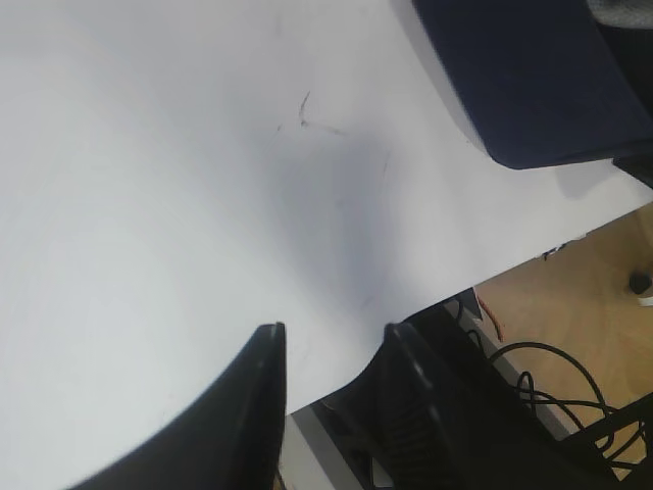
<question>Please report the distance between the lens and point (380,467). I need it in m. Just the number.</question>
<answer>0.69</answer>
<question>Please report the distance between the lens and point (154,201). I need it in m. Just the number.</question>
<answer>0.29</answer>
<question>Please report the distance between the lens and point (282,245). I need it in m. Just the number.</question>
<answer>0.31</answer>
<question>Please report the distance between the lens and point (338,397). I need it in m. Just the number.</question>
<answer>0.77</answer>
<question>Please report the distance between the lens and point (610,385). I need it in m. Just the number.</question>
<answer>1.37</answer>
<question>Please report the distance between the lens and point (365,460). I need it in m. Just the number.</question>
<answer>0.72</answer>
